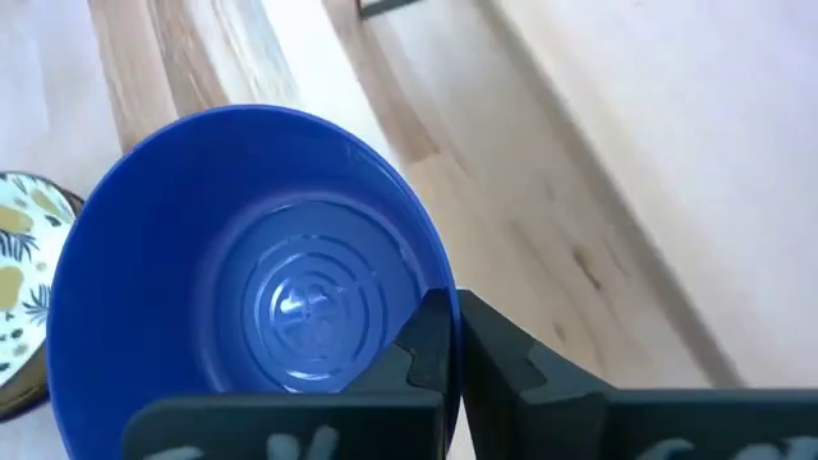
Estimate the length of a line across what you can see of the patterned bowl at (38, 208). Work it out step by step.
Actual span ≈ 10.9 cm
Edge pixels: (40, 178), (40, 396)
Span in pixels = 396 - 178 = 218 px
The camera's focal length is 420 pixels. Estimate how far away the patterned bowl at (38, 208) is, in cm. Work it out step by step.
Depth = focal length × actual span / span in pixels = 420 × 10.9 / 218 = 21.0 cm
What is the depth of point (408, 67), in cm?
31.6
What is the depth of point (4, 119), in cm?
30.2
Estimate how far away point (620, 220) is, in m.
0.27
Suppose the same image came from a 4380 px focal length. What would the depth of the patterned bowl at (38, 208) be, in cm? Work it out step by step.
Depth = focal length × actual span / span in pixels = 4380 × 10.9 / 218 = 219.0 cm
